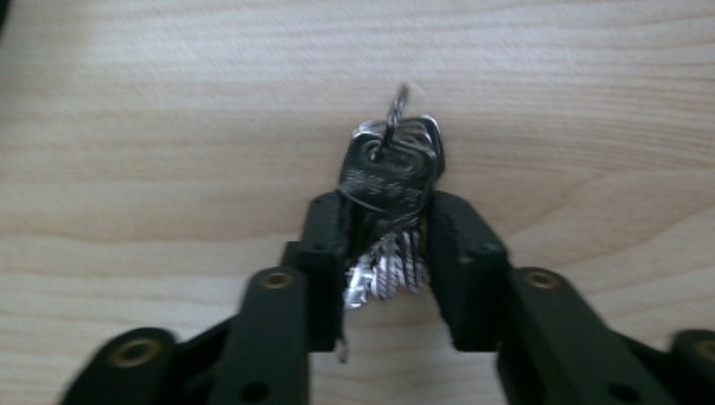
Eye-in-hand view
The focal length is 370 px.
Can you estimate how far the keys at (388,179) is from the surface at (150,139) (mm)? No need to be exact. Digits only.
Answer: 73
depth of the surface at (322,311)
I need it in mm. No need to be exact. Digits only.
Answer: 74
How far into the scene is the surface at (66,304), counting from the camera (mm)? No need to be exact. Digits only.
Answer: 120
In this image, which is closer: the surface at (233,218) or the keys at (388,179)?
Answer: keys at (388,179)
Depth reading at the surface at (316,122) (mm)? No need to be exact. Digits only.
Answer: 105
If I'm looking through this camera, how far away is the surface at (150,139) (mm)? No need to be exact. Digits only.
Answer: 108
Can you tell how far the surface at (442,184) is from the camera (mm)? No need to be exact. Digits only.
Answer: 98
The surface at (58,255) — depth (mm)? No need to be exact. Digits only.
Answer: 117
